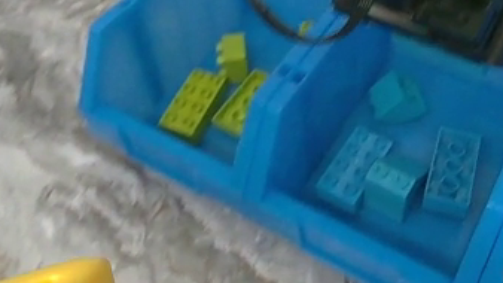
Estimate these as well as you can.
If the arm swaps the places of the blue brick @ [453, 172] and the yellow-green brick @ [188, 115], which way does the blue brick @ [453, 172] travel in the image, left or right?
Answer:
left
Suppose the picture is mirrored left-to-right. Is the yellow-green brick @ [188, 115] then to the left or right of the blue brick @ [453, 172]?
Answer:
right
